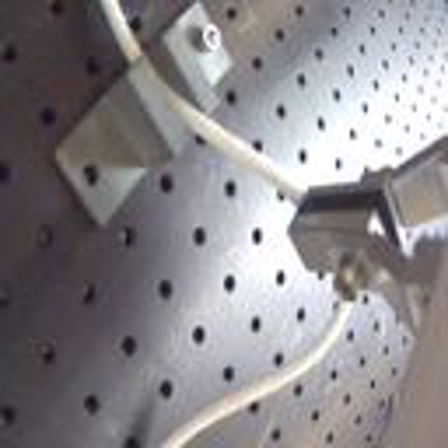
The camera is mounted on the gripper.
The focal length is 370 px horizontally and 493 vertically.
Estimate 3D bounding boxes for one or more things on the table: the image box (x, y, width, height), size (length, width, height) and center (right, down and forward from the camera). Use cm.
- metal bracket: [56, 60, 136, 164], [3.7, 2.9, 2.8], [-3.9, -2.1, 13.1] cm

